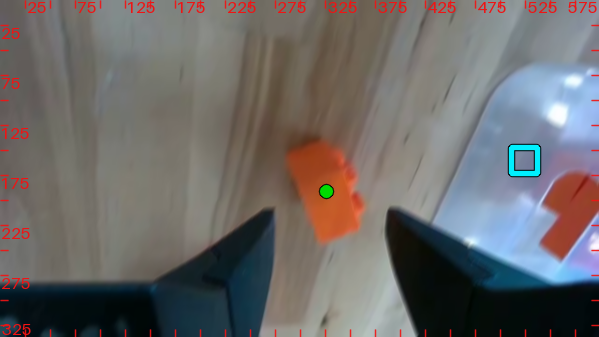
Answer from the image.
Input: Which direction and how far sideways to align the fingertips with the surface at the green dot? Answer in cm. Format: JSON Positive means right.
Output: {"right_cm": -0.2}
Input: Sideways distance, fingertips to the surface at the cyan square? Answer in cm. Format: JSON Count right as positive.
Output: {"right_cm": 12.1}
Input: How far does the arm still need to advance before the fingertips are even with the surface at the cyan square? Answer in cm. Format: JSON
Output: {"value_cm": 7.5}
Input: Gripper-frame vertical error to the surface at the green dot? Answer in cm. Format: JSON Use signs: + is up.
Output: {"up_cm": 0.5}
